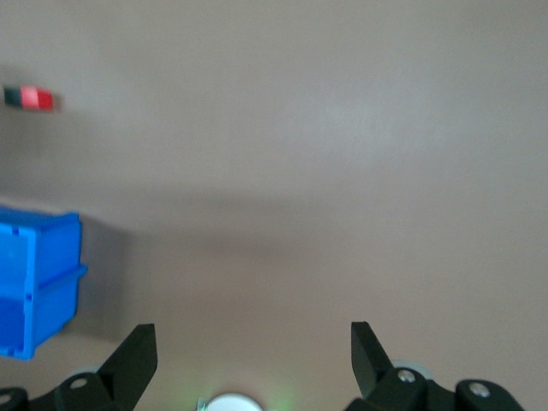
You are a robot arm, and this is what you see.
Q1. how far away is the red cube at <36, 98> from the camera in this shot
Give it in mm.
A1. About 635 mm from the camera.

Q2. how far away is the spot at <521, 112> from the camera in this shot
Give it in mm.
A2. About 592 mm from the camera.

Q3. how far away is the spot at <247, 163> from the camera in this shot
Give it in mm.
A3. About 655 mm from the camera.

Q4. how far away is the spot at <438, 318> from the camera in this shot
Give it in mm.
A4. About 662 mm from the camera.

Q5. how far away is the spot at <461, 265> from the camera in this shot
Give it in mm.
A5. About 642 mm from the camera.

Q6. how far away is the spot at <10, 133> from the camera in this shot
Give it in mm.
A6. About 695 mm from the camera.

